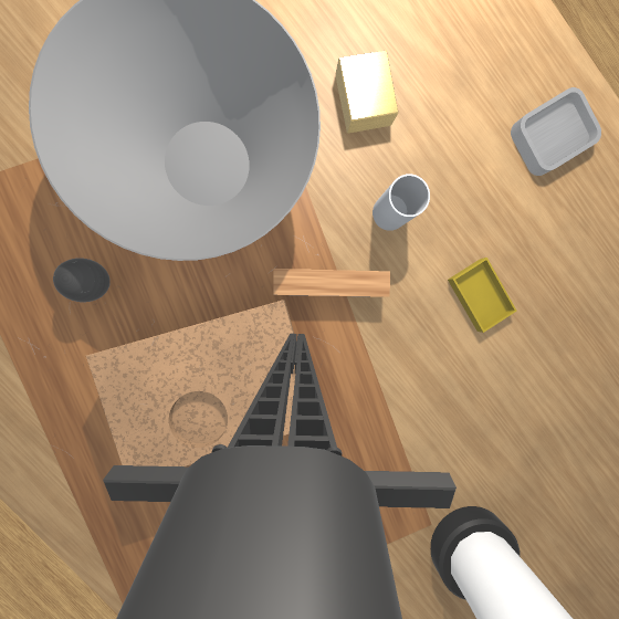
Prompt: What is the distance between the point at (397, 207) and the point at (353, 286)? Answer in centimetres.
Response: 9.8

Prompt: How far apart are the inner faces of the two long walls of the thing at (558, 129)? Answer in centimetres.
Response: 5.4

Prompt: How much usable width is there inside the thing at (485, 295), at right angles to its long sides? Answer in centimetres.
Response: 3.9

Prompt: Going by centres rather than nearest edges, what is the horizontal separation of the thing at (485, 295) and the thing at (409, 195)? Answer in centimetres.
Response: 13.2

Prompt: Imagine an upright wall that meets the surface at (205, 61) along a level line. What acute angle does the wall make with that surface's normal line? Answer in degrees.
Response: 46

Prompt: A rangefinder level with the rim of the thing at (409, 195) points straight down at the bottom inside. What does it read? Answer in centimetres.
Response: 4.4

